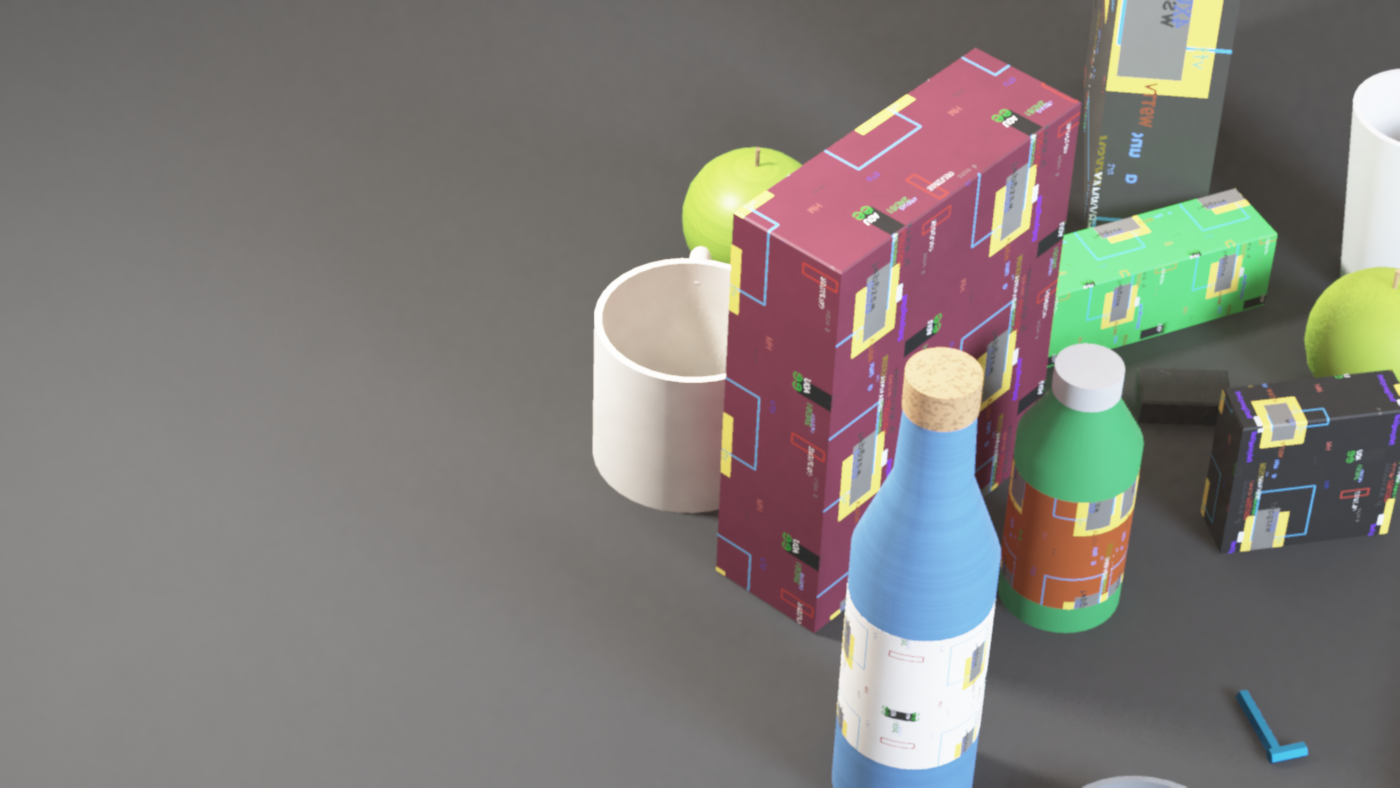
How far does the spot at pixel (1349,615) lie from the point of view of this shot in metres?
About 1.54 meters
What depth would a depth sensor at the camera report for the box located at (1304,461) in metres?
About 1.54 meters
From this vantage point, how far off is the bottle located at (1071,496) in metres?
About 1.47 meters
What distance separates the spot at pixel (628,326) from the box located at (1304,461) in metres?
About 0.32 meters
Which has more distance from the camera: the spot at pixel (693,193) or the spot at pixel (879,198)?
The spot at pixel (693,193)
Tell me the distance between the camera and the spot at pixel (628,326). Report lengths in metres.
About 1.60 meters
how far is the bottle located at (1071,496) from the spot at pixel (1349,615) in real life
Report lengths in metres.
About 0.16 meters
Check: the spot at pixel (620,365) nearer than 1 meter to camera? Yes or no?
No
